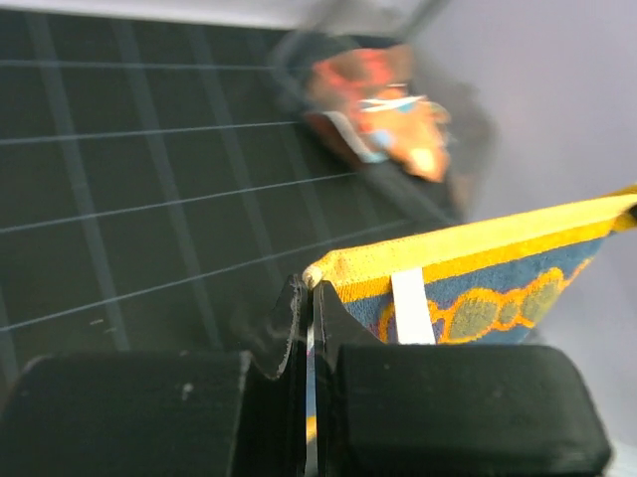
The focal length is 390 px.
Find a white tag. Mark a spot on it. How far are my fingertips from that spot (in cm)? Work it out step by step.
Where the fingertips would meet: pixel (310, 288), depth ~ 14.9 cm
White tag: pixel (414, 328), depth ~ 16.5 cm
Ahead = object depth - fingertip depth = 16.5 - 14.9 = 1.6 cm
Right of the fingertips ~ 4.4 cm
Down from the fingertips ~ 1.9 cm
Straight-line distance = sqrt(ahead**2 + right**2 + down**2) = sqrt(1.6**2 + 4.4**2 + 1.9**2) = 5.1 cm
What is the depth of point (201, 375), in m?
0.03
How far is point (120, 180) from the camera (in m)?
0.51
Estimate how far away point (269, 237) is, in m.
0.58
